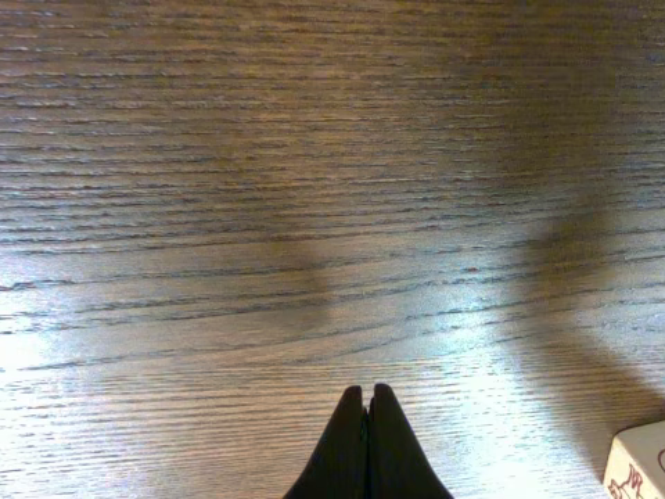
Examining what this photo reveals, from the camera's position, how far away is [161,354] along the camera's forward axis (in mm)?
106

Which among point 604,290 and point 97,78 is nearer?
point 97,78

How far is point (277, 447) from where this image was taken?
12.4 centimetres

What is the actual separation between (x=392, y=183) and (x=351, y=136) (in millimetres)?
13

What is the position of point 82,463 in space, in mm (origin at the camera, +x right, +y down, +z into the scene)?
(-63, 54, 119)

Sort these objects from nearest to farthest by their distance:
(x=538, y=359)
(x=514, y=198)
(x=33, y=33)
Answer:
(x=33, y=33), (x=514, y=198), (x=538, y=359)

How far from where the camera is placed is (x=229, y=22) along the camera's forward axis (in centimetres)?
7.7

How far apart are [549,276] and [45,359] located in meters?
0.118

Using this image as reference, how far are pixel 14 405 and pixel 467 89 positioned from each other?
121 millimetres

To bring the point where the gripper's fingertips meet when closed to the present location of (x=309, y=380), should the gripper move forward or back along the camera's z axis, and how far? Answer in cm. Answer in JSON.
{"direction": "forward", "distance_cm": 1.9}

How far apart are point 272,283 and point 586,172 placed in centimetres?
7.4

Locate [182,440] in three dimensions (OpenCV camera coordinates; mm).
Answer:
(-38, 49, 119)

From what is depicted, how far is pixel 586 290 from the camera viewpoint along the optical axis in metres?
0.110

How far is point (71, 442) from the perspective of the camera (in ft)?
0.379

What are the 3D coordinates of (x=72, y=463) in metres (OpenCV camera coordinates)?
(-0.065, 0.054, 0.119)

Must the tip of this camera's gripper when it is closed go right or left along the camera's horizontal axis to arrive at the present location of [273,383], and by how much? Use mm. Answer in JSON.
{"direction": "left", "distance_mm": 22}

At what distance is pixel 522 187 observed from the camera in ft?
0.313

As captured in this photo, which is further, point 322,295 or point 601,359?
point 601,359

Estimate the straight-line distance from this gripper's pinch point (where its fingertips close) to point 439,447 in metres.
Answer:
0.051

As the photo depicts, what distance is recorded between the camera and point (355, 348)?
0.111 metres

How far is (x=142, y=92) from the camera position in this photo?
0.080m

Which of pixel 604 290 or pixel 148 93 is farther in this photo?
pixel 604 290

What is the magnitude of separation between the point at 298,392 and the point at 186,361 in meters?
0.029

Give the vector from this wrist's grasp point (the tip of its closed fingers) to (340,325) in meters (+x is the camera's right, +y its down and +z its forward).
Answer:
(-0.006, -0.016, 0.013)

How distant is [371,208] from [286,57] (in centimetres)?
3.3

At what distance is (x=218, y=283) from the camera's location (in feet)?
0.325

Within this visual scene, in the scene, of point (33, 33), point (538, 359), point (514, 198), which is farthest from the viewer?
point (538, 359)
